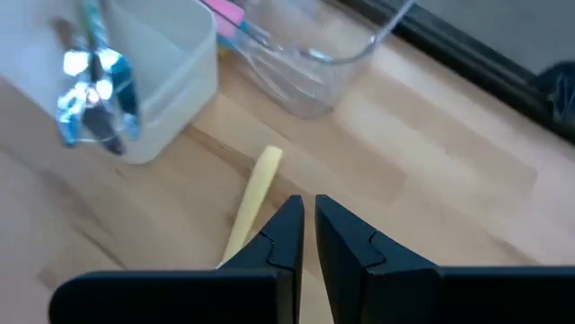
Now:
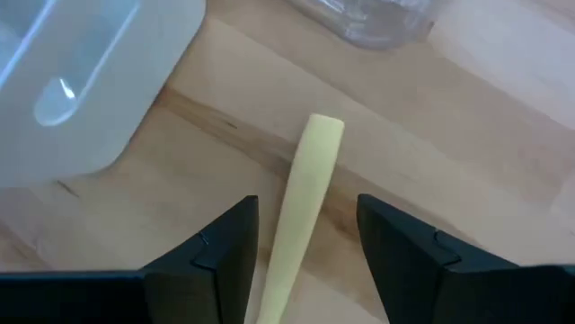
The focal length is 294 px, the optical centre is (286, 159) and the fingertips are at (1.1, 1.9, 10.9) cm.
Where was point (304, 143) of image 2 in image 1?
[260, 159]
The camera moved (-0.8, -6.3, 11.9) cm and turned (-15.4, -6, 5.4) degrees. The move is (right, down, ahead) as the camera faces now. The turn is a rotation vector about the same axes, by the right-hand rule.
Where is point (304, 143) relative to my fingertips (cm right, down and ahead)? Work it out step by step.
In image 1: (260, 159)
Lens distortion: small
Without the rotation = (260, 159) rotated by (15.4, 6, -5.4) degrees = (287, 79)
Disparity in y = 79 - 143 = -64 px
Pixels from centre = 79 - 159 = -80 px
Depth = (focal length × move down - pixels from centre × move ahead) / disparity = (294 × (-6.3) - (-80) × 11.9) / (-64) = (-1852.2 - (-952)) / (-64) = -900.2 / (-64) = 14.1 cm
Right of the camera = (x - centre x) × depth / focal length = (304 - 286) × 14.1 / 294 = 0.9 cm
Down from the camera = (y - centre y) × depth / focal length = (143 - 159) × 14.1 / 294 = -0.8 cm
Offset = (right, down, depth) - fingertips = (0.9, -0.8, 14.1) - (1.1, 1.9, 10.9) = (-0.2, -2.7, 3.2) cm
Is that point where the fingertips would close? no
